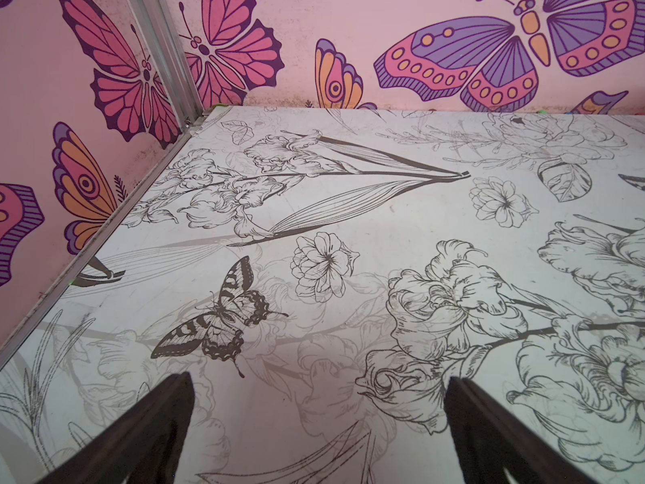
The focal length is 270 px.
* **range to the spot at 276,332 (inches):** 7.5
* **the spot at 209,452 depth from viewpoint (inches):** 5.9
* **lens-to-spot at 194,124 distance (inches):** 15.5
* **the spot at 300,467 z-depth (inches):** 5.7
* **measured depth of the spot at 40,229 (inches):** 10.9
